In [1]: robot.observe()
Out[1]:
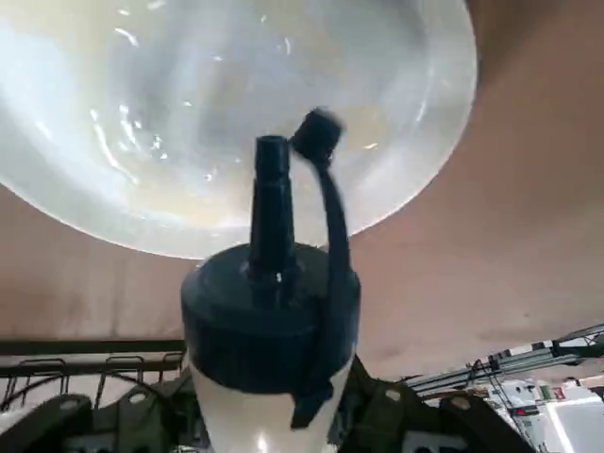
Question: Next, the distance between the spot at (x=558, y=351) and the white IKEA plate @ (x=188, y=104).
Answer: Somewhere around 158.3 centimeters.

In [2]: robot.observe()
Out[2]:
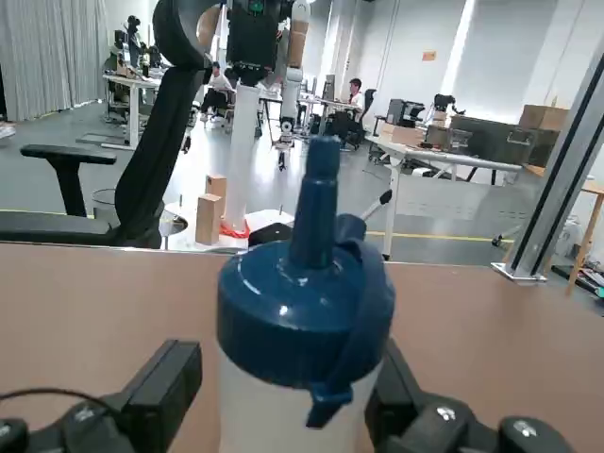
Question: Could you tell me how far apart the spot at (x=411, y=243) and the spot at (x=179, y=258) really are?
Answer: It's about 249.4 centimeters.

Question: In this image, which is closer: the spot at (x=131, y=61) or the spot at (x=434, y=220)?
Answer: The spot at (x=434, y=220) sits closer.

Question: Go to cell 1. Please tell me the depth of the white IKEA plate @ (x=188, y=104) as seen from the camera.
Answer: About 14.0 centimeters from the camera.

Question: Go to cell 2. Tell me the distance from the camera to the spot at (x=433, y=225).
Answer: 324.6 centimeters, roughly.

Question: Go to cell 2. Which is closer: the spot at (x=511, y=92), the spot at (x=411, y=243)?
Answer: The spot at (x=411, y=243), it seems.

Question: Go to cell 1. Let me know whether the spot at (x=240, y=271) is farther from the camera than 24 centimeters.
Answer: No

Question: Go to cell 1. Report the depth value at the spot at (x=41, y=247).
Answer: The camera is 23.0 centimeters from the spot at (x=41, y=247).

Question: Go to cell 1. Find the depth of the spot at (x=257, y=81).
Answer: Approximately 13.4 centimeters.

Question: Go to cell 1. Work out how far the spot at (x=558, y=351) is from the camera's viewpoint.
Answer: I'd estimate 130.3 centimeters.

